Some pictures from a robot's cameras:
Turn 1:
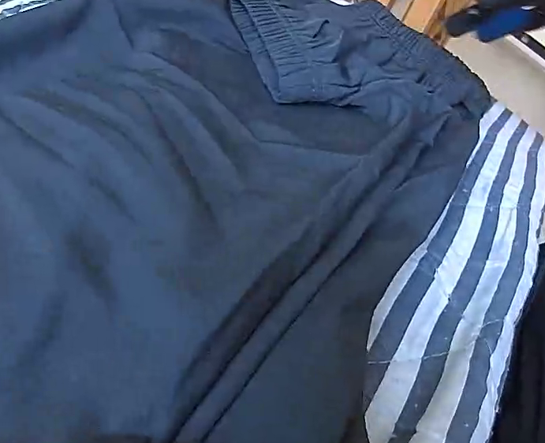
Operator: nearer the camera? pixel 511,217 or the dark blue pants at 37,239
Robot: The dark blue pants at 37,239 is the nearer one.
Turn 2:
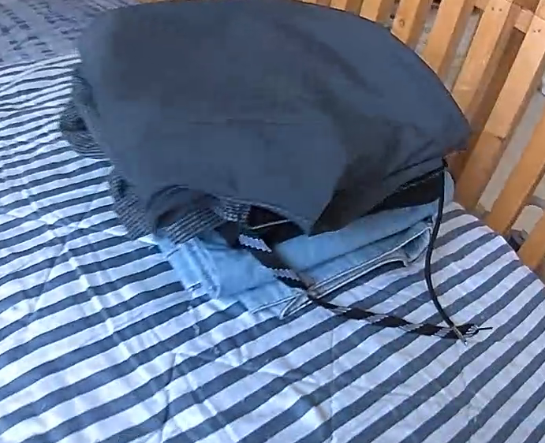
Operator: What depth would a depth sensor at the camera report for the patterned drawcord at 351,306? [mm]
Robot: About 304 millimetres from the camera.
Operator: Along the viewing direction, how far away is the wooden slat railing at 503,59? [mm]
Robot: Somewhere near 473 millimetres.
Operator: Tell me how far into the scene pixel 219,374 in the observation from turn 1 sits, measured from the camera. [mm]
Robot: 124 millimetres or so.
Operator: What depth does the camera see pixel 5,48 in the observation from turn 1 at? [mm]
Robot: Estimated at 196 millimetres.
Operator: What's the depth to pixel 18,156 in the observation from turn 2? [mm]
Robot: Depth: 359 millimetres.
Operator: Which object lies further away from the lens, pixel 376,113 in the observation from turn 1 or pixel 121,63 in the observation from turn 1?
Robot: Pixel 376,113 in the observation from turn 1, by depth.
